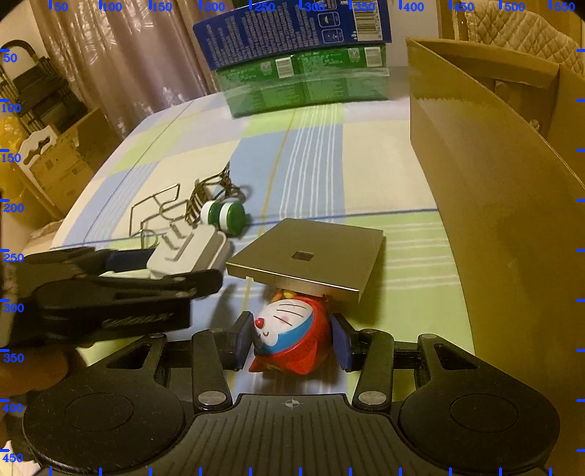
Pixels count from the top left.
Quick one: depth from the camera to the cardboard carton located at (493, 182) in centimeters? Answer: Estimated at 10.3 centimetres.
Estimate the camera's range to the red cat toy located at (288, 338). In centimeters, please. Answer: Its depth is about 11.8 centimetres.
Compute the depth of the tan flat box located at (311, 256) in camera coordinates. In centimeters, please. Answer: Estimated at 15.6 centimetres.
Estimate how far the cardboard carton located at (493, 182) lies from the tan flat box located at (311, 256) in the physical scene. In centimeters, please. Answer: That's roughly 10.7 centimetres.
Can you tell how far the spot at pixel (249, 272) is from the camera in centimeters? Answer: I'd estimate 15.7 centimetres.
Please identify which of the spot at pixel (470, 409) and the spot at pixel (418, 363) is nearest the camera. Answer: the spot at pixel (470, 409)
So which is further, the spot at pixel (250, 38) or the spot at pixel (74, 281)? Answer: The spot at pixel (250, 38) is the farther one.
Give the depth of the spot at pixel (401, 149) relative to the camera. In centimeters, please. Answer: I'd estimate 27.7 centimetres.
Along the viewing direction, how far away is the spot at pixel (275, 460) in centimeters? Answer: Its depth is about 4.0 centimetres.
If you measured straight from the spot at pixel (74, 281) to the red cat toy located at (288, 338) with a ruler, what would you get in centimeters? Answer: About 12.5 centimetres.
